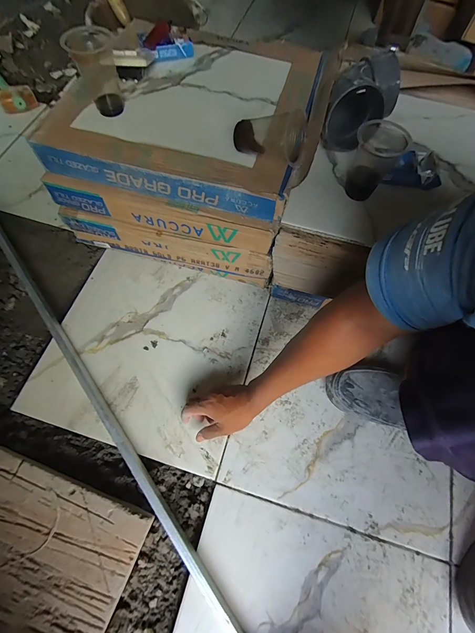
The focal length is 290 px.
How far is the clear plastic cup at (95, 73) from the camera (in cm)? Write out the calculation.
Opposite edges: (71, 28), (120, 114)
Physical size ≈ 15.5 cm
Apparent size = √((120 − 71)² + (114 − 28)²) = 99 px
Distance = focal length × physical size ÷ apparent size = 290 × 15.5 ÷ 99 = 45.4 cm
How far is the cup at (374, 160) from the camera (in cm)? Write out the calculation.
Opposite edges: (400, 125), (347, 196)
Physical size ≈ 13.2 cm
Apparent size = √((400 − 347)² + (196 − 125)²) = 89 px
Distance = focal length × physical size ÷ apparent size = 290 × 13.2 ÷ 89 = 43.0 cm
